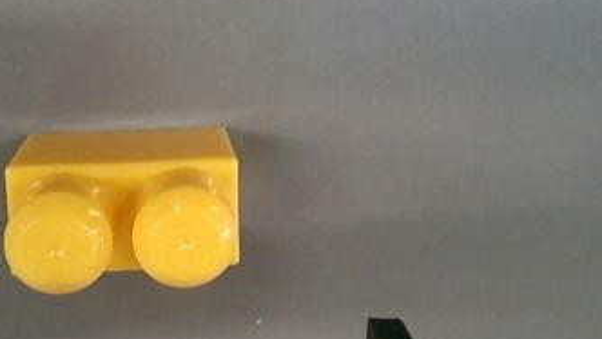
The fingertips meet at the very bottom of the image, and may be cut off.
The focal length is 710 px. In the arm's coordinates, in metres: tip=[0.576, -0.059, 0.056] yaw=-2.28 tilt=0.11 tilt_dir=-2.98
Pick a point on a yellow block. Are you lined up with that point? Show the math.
Yellow block: at (102, 202)
Where the gripper would land: (157, 229)
Offset right in the picture ≈ -0.015 m
Offset up in the picture ≈ 0.024 m
Picture right, in the arm's axes = (cos(yaw), sin(yaw)) = (cos(-2.28), sin(-2.28)) = (-0.651, -0.759)
Picture up, in the arm's axes = (-sin(yaw), cos(yaw)) = (0.759, -0.651)
Move = offset right × picture right + offset up × picture up = -0.015 × (-0.651, -0.759) + 0.024 × (0.759, -0.651) = (0.028, -0.004) m
Target = tip + move = (0.576, -0.059) + (0.028, -0.004) = (0.604, -0.063) m
Distance to move = √(0.028² + (-0.004)²) = 0.028 m
Lined up (within 0.02 m)? 0.028 ≥ 0.02, so no
